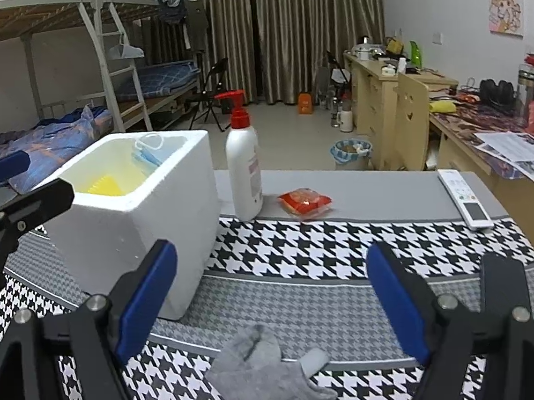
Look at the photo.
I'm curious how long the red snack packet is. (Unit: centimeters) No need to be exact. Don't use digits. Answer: Eight centimetres
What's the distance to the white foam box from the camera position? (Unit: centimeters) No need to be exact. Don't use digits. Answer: Twenty-three centimetres
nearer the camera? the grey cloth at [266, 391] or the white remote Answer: The grey cloth
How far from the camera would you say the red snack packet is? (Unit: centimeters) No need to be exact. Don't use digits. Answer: Forty-five centimetres
